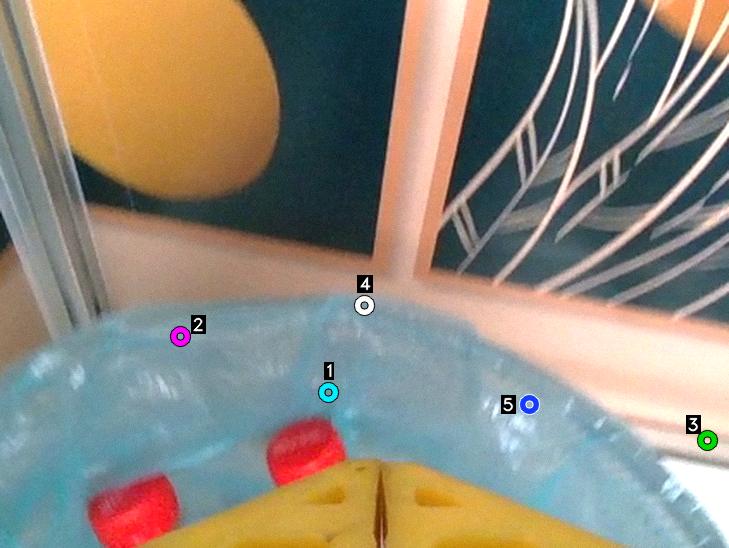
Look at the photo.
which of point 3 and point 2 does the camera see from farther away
Point 3.
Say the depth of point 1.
0.241 m.
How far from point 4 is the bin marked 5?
0.064 m.
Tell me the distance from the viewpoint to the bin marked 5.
0.224 m.
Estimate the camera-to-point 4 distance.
0.235 m.
